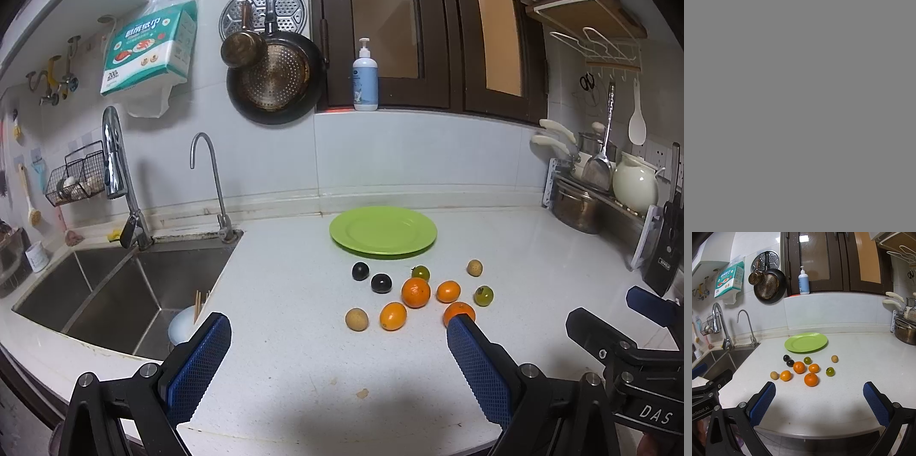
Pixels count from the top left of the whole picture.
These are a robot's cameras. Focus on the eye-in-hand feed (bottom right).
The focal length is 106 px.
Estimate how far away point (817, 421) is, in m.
0.199
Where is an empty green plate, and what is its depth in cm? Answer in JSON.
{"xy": [806, 342], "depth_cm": 54.9}
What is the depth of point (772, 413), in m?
0.214
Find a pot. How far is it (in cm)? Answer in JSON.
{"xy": [905, 334], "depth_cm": 45.9}
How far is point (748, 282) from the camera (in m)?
0.474
